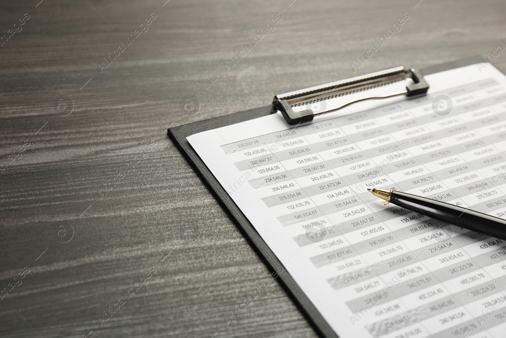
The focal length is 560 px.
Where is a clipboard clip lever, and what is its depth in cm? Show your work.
Position in the image: (345, 89)
Edges: (274, 108), (422, 76)
Span in pixels = √((422 − 274)² + (108 − 76)²) = 151 px
Actual span ≈ 9.8 cm
Distance from the camera = focal length × actual span / span in pixels = 560 × 9.8 / 151 = 36.3 cm
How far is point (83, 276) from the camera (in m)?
0.28
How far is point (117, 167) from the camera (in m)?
0.32
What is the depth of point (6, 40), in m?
0.39
